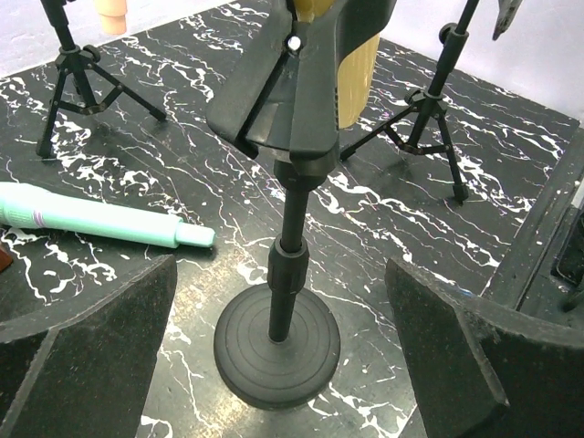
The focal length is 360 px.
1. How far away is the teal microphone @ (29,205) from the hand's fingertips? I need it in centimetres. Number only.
31.7
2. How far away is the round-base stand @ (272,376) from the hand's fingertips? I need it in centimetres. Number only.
17.2
